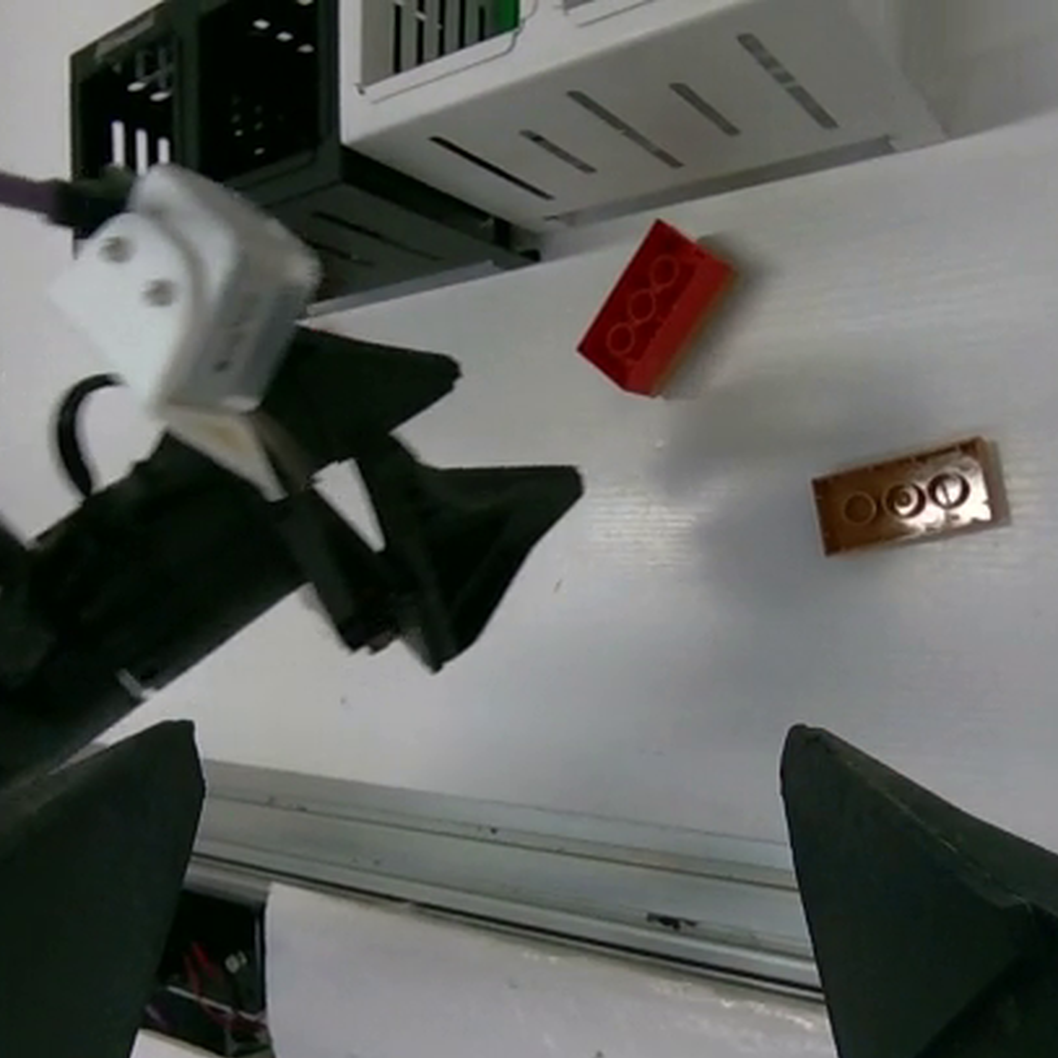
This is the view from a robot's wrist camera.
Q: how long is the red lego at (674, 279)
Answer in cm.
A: 6.3 centimetres
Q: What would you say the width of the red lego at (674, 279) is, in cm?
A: 3.8 centimetres
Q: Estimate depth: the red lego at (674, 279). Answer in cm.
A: 41.1 centimetres
